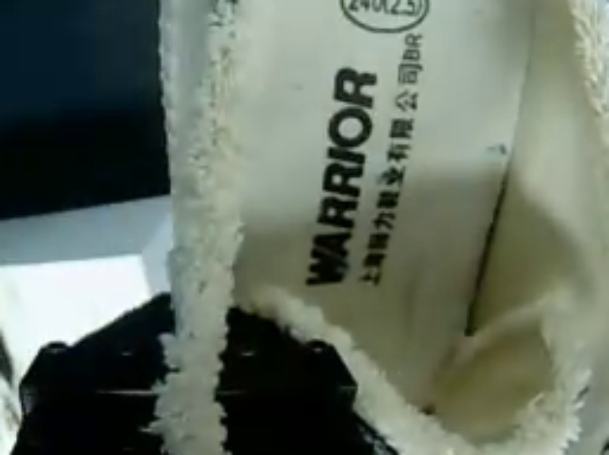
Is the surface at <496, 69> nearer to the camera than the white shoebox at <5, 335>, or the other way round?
surface at <496, 69>
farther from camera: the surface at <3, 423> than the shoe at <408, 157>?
yes
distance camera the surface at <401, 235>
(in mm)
141
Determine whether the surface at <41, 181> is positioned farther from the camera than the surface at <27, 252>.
yes
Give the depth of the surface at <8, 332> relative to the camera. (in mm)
408
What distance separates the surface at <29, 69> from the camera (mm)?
366
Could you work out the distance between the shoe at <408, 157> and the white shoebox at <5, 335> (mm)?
421
